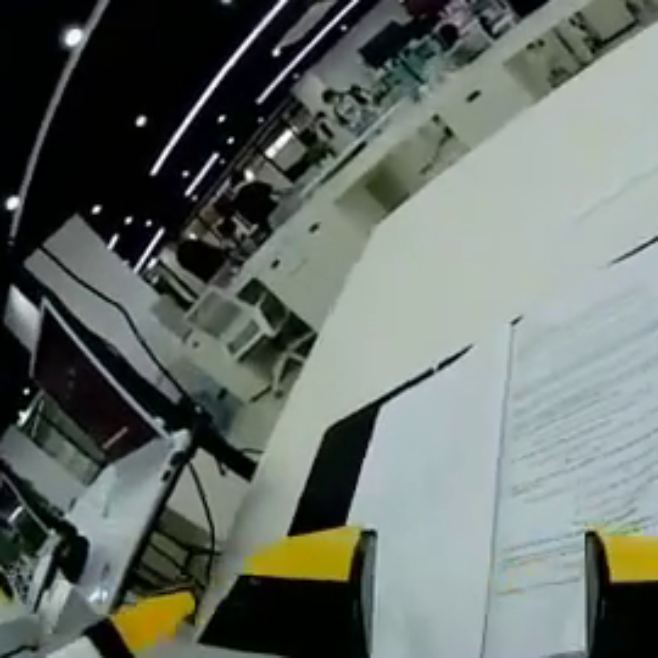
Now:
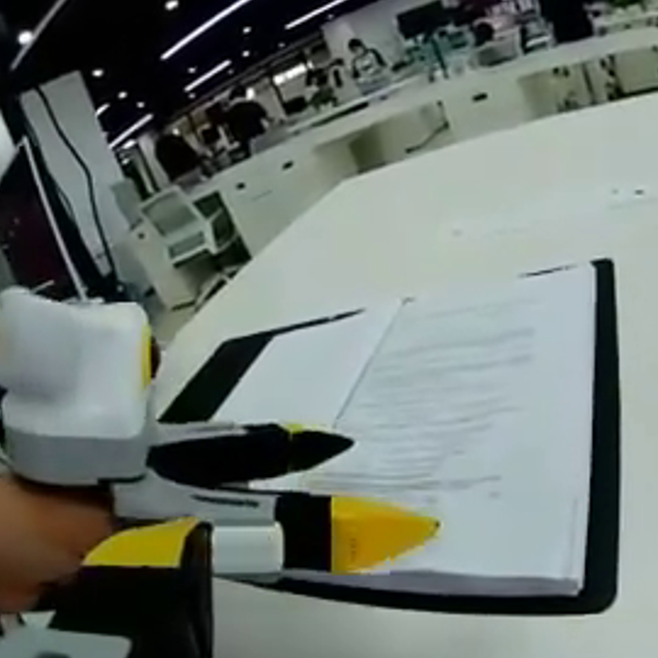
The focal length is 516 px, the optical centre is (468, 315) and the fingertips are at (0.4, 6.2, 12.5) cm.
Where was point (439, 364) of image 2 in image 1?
[587, 383]
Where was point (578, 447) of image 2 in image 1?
out of view
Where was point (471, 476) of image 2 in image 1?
out of view
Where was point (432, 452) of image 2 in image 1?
[626, 485]
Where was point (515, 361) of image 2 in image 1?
out of view
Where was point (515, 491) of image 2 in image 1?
out of view
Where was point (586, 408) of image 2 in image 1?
out of view
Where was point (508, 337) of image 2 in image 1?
[649, 330]
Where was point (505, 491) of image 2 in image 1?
out of view
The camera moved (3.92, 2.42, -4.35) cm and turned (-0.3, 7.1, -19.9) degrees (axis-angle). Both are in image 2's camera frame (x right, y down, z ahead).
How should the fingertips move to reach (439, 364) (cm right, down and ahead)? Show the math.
Match in image 1: (587, 383)
Lens distortion: small
Without the rotation = (587, 383) rotated by (0.3, -7.1, 19.9) degrees = (493, 404)
Parallax in x = 493 - 439 = 54 px
Pixels from centre = 493 - 468 = 25 px
Depth = (focal length * move right - pixels from centre * move ahead) / parallax = (516 * 3.92 - 25 * (-4.35)) / 54 = (2022.72 - (-108.75)) / 54 = 2131.47 / 54 = 39.5 cm
Right of the camera = (x - centre x) * depth / focal length = (439 - 468) * 39.5 / 516 = -2.2 cm
Down from the camera = (y - centre y) * depth / focal length = (364 - 315) * 39.5 / 516 = 3.8 cm
Offset = (right, down, depth) - fingertips = (-2.2, 3.8, 39.5) - (0.4, 6.2, 12.5) = (-2.6, -2.4, 27.0) cm
If I closed now, would that point be between the fingertips? no
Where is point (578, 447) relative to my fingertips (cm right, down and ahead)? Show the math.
Match in image 1: out of view, so can't triangulate
Depth: about 27.0 cm
Right of the camera: about 6.0 cm
Down from the camera: about 7.2 cm
Offset = (right, down, depth) - fingertips = (6.0, 7.2, 27.0) - (0.4, 6.2, 12.5) = (5.6, 1.0, 14.5) cm
If I closed now, would that point be between the fingertips? no
